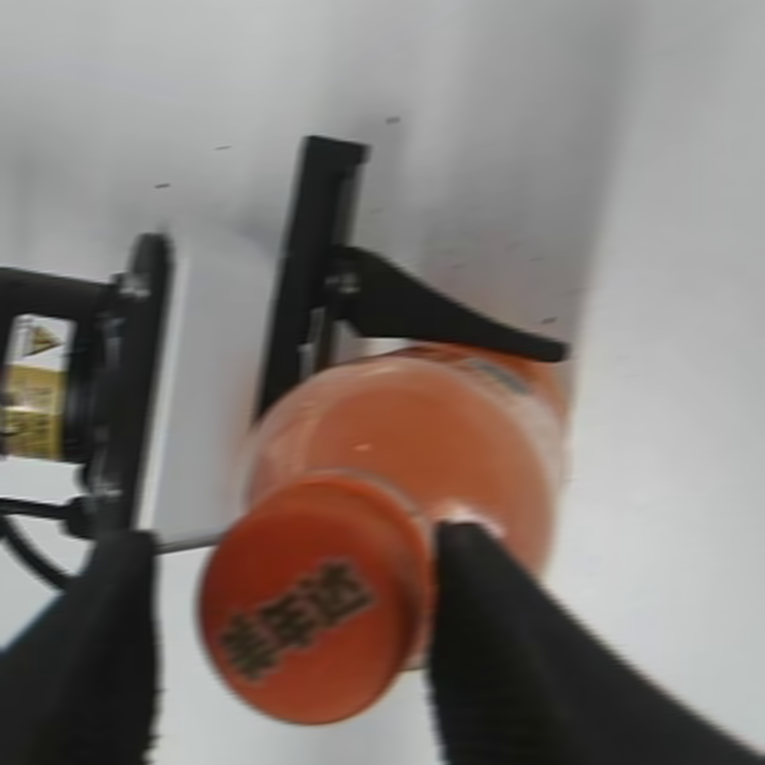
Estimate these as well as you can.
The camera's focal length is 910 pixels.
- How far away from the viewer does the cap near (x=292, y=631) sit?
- 112 mm
